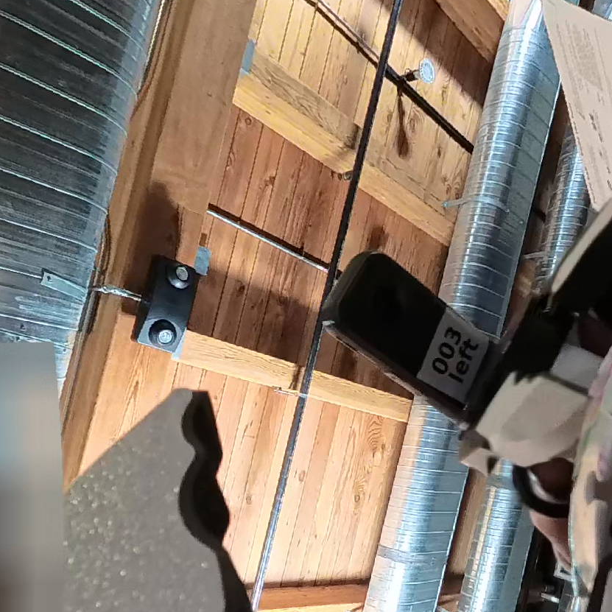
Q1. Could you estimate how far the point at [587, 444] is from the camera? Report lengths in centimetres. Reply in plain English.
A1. The range from the camera to the point at [587, 444] is 9.3 cm.

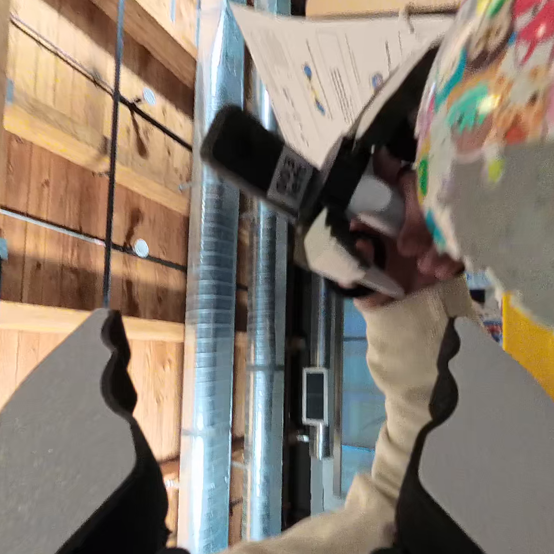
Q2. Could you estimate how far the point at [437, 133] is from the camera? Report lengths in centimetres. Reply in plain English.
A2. The range from the camera to the point at [437, 133] is 11.8 cm.

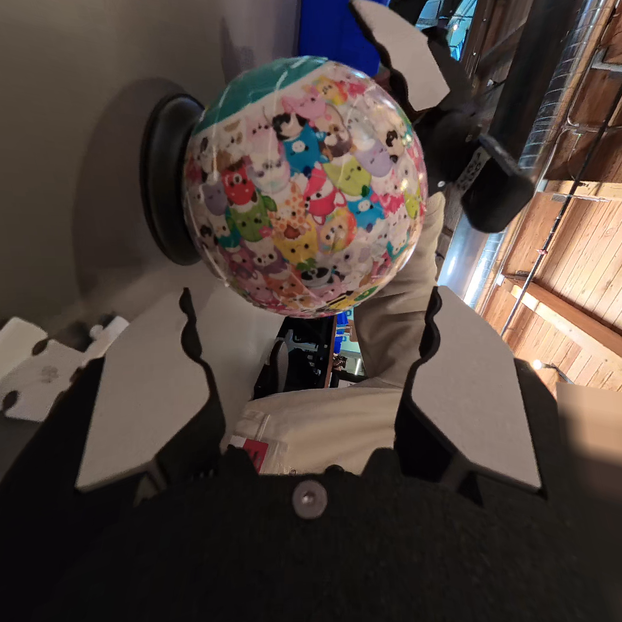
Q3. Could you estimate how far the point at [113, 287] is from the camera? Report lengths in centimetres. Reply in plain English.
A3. The range from the camera to the point at [113, 287] is 12.4 cm.

